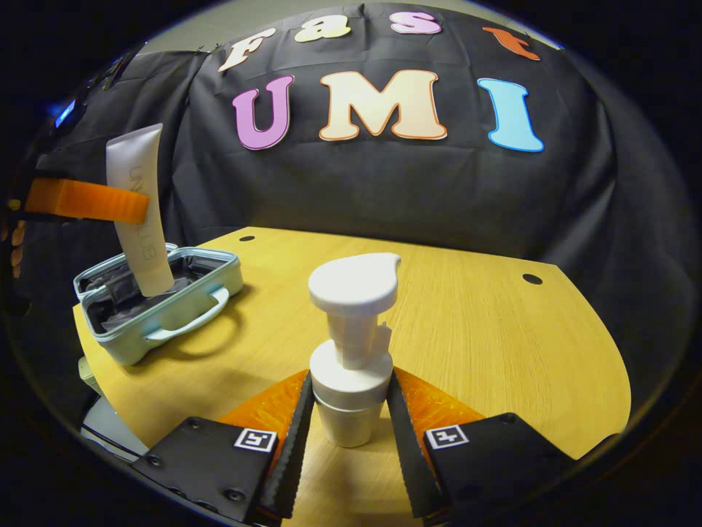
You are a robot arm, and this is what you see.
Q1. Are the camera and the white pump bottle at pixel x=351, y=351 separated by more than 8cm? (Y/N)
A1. Y.

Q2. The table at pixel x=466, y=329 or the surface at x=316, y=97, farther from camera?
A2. The surface at x=316, y=97.

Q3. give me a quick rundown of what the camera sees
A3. A gripper with black and orange fingers is holding a white pump bottle over a yellow wood-look table. On the left, another orange gripper finger is by a white tube above an open light blue case. Black cloth hangs behind, with colorful letters spelling Fast UMI.

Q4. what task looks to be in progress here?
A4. Packing toiletries into a small case, by the look of it.

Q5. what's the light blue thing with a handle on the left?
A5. It's a small open case that looks like a mini suitcase.

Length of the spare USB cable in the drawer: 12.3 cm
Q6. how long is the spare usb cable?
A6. The spare USB cable is 12.3 cm long.

